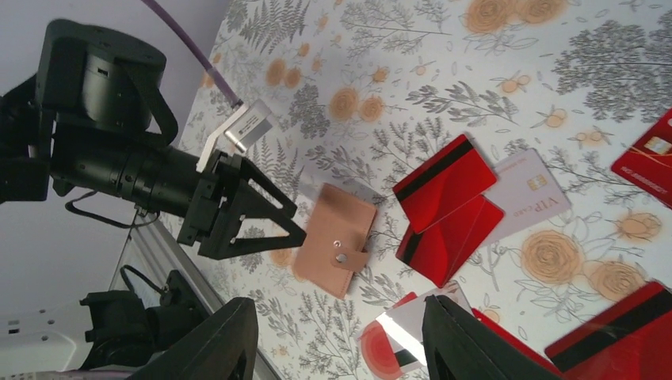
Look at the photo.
Question: Coming at the tucked red card at pixel <643, 165> from the side opposite the pale VIP card at pixel <525, 193>: is that the right or left in the camera image?
A) left B) right
Answer: B

Question: From the camera's view, which of the two is not the rightmost: the tucked red card at pixel <643, 165> or the pale VIP card at pixel <525, 193>?
A) the tucked red card B) the pale VIP card
Answer: B

